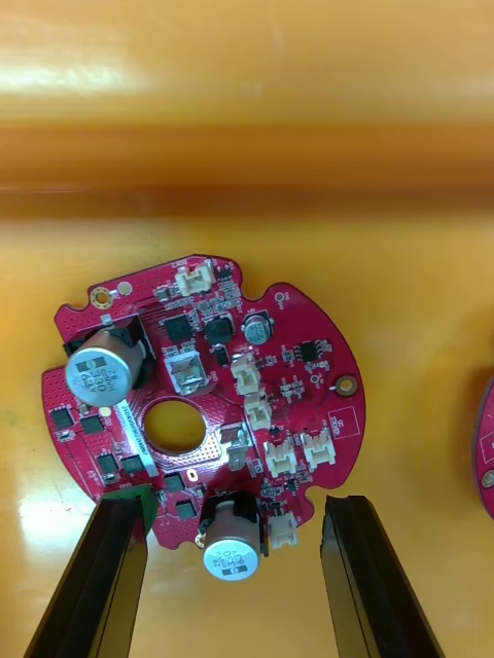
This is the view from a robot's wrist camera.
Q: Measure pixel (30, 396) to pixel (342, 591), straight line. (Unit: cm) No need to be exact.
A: 9 cm
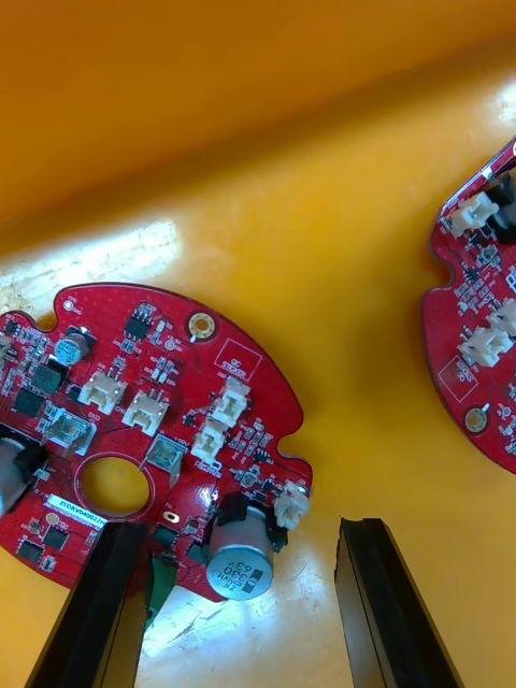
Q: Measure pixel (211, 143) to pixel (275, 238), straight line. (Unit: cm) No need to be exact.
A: 3 cm
